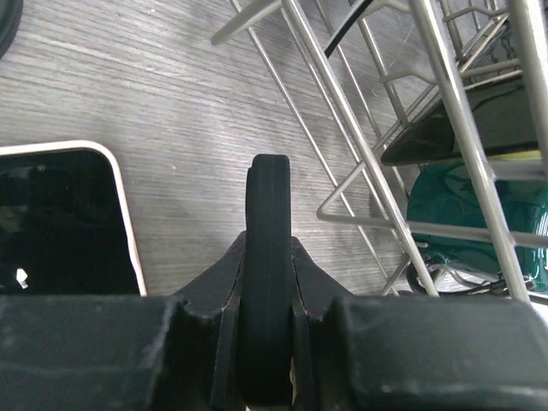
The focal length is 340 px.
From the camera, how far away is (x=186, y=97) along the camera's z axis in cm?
18.5

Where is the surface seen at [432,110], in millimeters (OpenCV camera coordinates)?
(94, -56, 199)

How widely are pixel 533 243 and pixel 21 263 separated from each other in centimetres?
19.0

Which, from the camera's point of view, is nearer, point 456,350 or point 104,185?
point 456,350

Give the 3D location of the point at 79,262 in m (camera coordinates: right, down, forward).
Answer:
(-0.087, 0.025, 0.147)

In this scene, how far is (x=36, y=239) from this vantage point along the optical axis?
13.8 centimetres

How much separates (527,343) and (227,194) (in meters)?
0.180

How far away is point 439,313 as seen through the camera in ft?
0.107

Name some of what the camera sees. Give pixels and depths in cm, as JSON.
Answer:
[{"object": "phone", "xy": [59, 223], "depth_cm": 14.2}]

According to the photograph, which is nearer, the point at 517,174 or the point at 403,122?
the point at 517,174

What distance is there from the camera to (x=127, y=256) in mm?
159

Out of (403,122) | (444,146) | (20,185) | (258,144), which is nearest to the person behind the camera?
(20,185)

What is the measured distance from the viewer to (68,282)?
145mm

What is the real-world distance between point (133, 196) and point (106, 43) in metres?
0.075

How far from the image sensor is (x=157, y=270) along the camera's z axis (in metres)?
0.177

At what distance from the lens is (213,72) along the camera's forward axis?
7.67 inches

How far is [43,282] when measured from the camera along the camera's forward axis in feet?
0.458

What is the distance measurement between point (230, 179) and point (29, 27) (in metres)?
0.117
